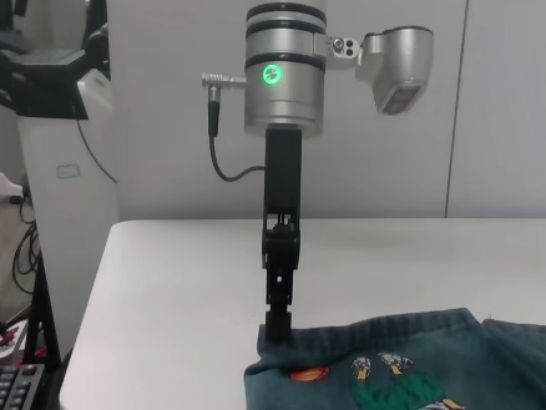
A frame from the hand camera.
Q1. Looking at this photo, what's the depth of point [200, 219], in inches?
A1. About 35.1in from the camera.

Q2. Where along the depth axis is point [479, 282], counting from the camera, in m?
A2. Approximately 0.704m.

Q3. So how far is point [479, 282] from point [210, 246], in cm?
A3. My estimate is 28.3cm.

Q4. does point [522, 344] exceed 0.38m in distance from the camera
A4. Yes

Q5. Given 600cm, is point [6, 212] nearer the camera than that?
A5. Yes

